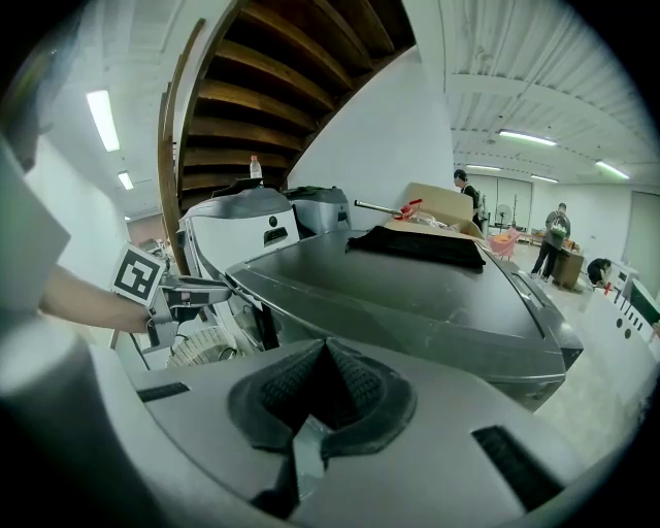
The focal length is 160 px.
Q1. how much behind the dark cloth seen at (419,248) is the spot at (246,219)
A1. 9.2 in

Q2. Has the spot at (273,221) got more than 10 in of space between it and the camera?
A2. yes

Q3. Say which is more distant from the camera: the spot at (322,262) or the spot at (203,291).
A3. the spot at (322,262)

